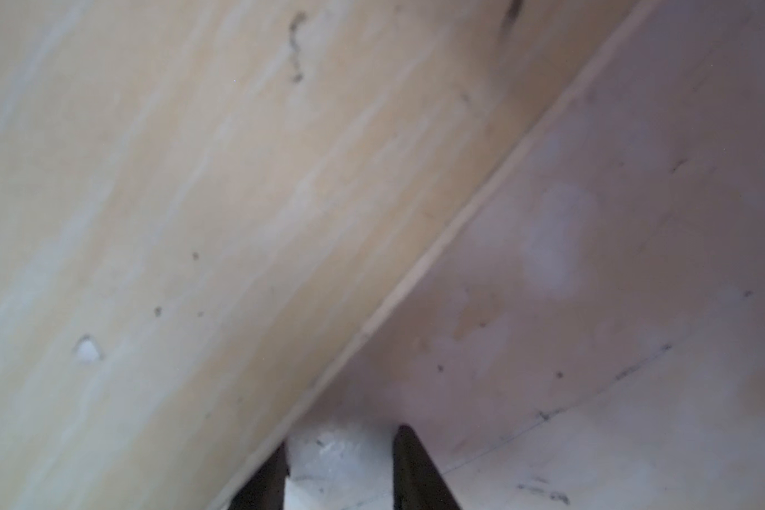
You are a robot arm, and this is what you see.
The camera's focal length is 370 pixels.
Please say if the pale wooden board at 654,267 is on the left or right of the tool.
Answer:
Right.
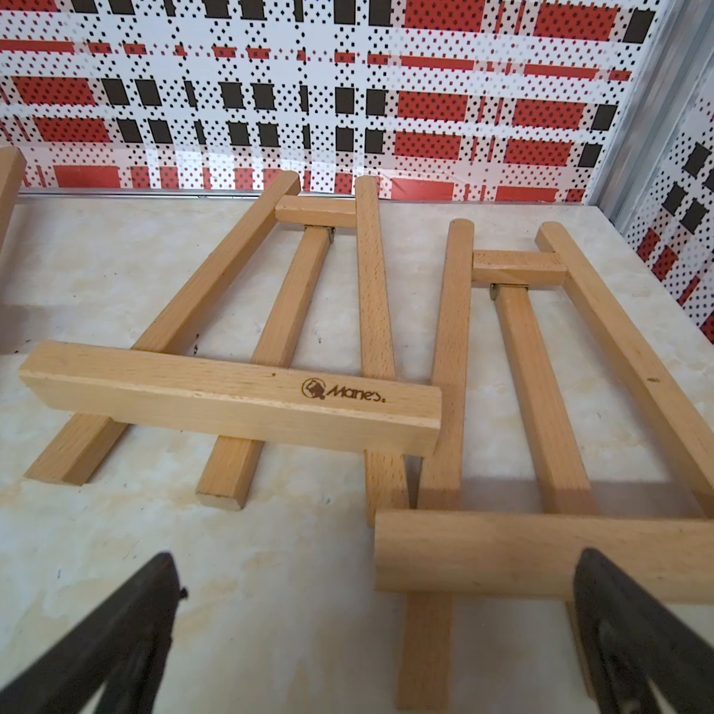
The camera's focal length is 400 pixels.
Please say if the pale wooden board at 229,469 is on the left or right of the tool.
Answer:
Left.
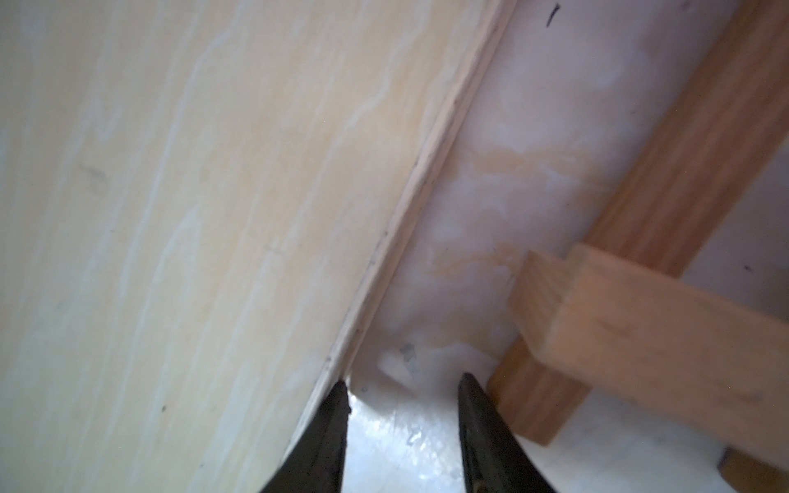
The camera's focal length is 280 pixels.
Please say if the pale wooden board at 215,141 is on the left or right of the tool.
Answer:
Left.
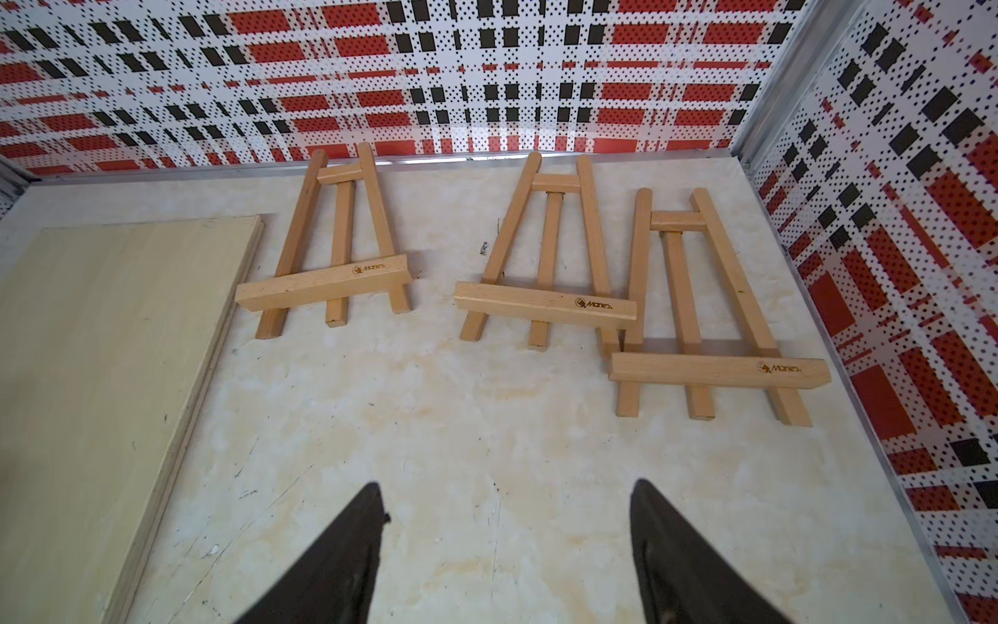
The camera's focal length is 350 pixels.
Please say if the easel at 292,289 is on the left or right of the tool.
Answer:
Left.
